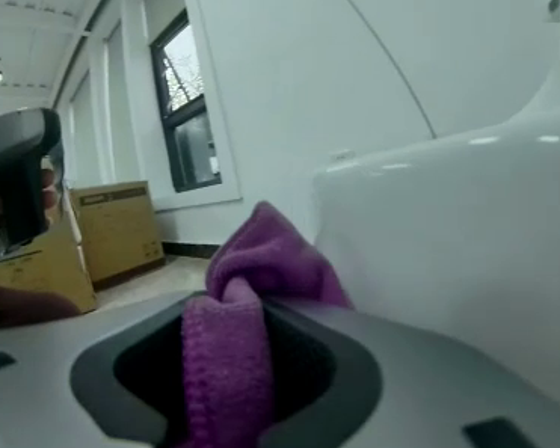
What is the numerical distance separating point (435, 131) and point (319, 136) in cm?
41.5

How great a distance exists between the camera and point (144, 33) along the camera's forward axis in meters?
1.347

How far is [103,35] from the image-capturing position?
1.540 m

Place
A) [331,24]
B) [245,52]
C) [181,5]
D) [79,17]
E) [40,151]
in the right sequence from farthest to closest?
[79,17] > [181,5] > [245,52] > [331,24] > [40,151]

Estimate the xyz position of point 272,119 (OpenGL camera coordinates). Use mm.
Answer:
(-21, 448, -927)

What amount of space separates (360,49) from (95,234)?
1.463 meters

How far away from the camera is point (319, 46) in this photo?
0.736 meters

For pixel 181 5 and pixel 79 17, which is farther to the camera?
pixel 79 17

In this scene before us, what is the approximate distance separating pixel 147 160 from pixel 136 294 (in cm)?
104.1

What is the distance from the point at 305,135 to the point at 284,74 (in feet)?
0.915

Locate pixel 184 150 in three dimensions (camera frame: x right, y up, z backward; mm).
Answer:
(-769, 596, -1682)

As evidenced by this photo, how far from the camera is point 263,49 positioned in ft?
2.744

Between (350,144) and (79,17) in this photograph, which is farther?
(79,17)

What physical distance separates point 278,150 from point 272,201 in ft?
0.773

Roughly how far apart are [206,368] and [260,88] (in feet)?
3.482

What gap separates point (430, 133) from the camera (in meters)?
0.680

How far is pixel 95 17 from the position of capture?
4.388 ft

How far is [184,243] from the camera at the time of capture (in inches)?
57.11

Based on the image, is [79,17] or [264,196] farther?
[79,17]

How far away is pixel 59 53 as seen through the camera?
1610mm

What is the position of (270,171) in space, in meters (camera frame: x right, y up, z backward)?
(-0.036, 0.235, -1.008)

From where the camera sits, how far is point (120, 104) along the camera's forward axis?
1.708 m

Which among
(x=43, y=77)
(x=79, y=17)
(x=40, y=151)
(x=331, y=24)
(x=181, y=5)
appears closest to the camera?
(x=40, y=151)
